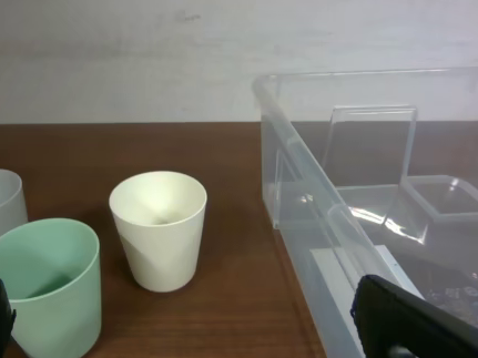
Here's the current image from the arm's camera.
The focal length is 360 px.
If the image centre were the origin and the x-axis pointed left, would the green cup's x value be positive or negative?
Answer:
positive
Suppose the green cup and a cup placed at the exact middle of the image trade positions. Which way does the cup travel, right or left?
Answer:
left
